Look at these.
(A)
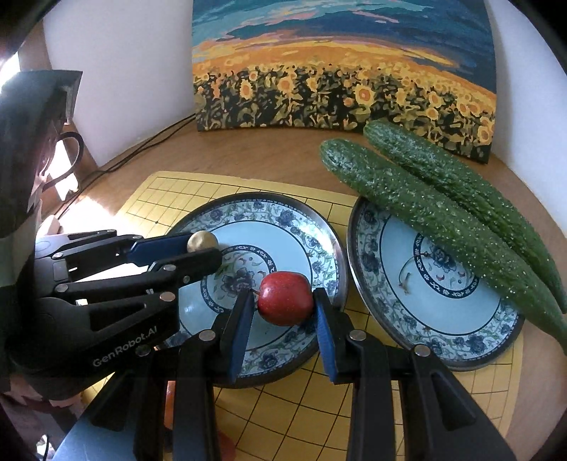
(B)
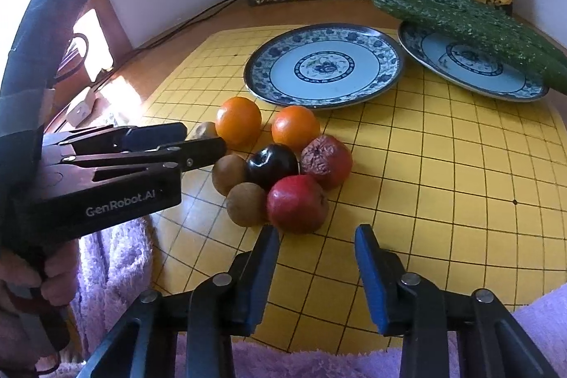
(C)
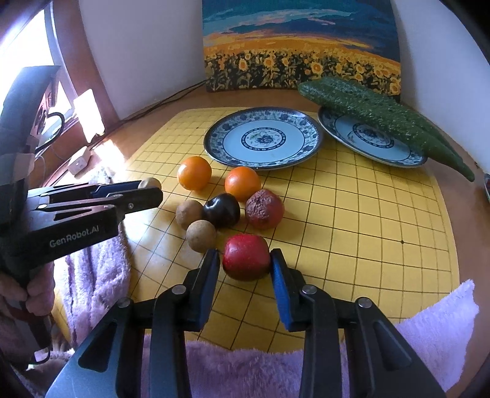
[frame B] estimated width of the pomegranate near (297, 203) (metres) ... 0.03
